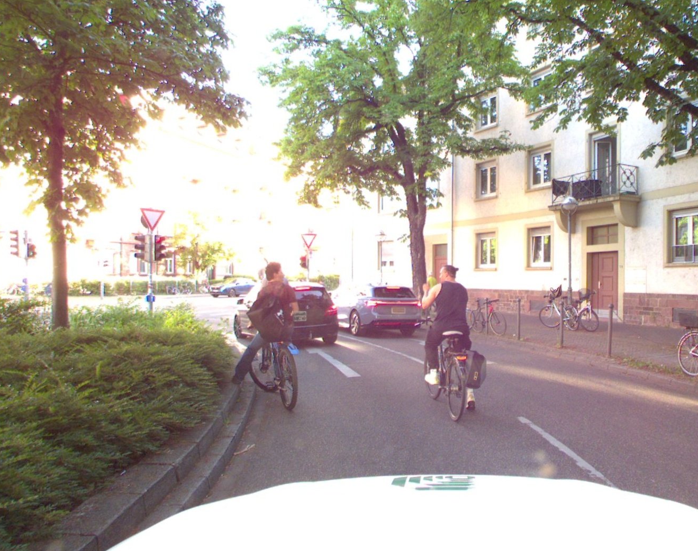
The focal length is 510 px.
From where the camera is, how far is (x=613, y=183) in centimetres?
1723

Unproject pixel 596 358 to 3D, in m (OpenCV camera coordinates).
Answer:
(4.77, 1.58, 9.19)

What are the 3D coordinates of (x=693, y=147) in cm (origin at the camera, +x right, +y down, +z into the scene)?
(648, -238, 876)

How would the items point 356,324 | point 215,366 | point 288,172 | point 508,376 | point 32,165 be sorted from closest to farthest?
point 215,366 → point 508,376 → point 32,165 → point 356,324 → point 288,172

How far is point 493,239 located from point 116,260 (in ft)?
117

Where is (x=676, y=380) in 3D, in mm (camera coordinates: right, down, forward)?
(4950, 1564, 7057)

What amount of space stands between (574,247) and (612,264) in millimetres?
1622

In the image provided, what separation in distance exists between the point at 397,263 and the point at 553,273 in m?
9.74

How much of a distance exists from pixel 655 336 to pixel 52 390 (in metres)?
12.3

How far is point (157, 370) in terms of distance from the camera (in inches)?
207

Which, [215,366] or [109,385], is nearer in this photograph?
[109,385]

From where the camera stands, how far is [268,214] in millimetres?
66017

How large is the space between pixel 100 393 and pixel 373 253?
23.8m

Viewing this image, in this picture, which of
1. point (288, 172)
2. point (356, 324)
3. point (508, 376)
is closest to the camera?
point (508, 376)

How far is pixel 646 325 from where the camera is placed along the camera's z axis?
45.4 feet

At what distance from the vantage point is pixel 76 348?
21.0ft

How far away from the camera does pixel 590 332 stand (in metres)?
12.8

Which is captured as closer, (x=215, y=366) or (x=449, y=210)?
(x=215, y=366)

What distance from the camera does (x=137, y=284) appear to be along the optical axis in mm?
45223

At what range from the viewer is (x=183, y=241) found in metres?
55.5

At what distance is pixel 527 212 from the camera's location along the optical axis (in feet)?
63.8

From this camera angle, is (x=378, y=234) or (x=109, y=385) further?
(x=378, y=234)

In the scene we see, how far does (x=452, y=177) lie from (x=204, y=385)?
19.8 m
